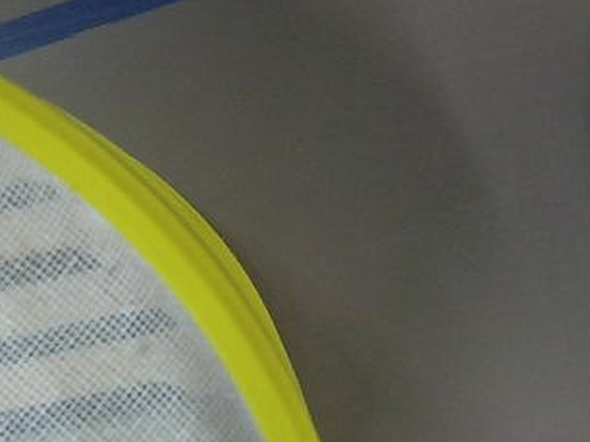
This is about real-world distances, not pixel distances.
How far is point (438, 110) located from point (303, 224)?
0.050 metres

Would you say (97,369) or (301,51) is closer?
(97,369)

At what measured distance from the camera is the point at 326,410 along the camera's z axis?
0.823 ft

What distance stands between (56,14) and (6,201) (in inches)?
4.54

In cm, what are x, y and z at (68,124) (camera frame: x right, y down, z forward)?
(-3.3, -1.4, 13.1)

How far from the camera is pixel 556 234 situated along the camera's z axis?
9.96 inches

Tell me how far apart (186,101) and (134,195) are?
13.3 cm

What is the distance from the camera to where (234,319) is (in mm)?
127

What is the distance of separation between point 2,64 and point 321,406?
134 mm

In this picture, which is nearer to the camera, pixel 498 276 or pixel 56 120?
pixel 56 120

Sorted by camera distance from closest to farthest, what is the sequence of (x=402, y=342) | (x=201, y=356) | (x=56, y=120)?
1. (x=56, y=120)
2. (x=201, y=356)
3. (x=402, y=342)

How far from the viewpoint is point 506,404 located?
0.250 m

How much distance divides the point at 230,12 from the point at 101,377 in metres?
0.133

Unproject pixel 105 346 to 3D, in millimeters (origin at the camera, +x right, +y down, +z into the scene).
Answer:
(-35, 23, 161)

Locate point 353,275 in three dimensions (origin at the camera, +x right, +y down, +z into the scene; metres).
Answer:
(0.017, 0.015, 0.254)

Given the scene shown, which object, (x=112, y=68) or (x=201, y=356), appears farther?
(x=112, y=68)

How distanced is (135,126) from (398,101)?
7.5 cm

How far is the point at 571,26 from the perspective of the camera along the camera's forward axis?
256 mm

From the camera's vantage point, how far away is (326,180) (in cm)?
25.6

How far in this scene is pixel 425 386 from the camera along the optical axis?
251 mm

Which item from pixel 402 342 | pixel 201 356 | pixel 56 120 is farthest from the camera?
pixel 402 342

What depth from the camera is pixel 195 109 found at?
258 millimetres

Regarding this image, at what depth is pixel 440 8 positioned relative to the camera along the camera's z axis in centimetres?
25.8
